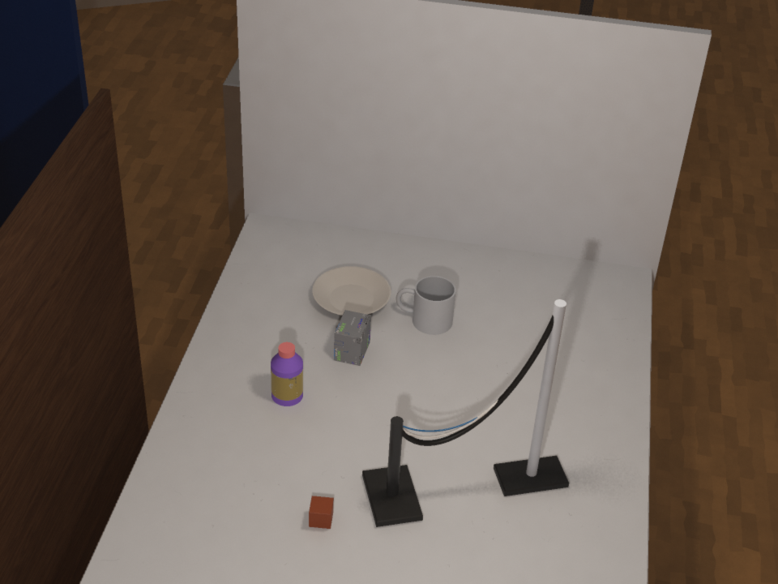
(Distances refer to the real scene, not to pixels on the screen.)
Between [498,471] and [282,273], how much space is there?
689mm

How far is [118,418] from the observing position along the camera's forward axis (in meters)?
3.002

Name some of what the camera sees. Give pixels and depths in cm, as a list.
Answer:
- block (321, 512): 202.8 cm
- mug (431, 304): 239.2 cm

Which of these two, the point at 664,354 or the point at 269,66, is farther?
the point at 664,354

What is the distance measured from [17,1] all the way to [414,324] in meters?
1.331

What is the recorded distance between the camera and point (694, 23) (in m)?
5.260

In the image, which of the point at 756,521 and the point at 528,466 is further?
the point at 756,521

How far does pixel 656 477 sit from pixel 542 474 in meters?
1.174

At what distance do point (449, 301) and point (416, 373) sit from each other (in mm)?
160

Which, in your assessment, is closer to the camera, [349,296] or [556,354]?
[556,354]

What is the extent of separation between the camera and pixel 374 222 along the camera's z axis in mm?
2690

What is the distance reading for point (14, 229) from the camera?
223.7cm

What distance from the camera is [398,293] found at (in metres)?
2.439

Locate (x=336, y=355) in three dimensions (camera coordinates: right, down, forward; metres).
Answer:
(-0.100, 0.122, 2.359)

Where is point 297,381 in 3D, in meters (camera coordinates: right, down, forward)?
(-0.167, 0.163, 2.238)

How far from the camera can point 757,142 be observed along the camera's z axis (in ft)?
14.884

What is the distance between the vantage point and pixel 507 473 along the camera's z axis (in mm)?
2143

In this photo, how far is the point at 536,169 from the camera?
2534mm
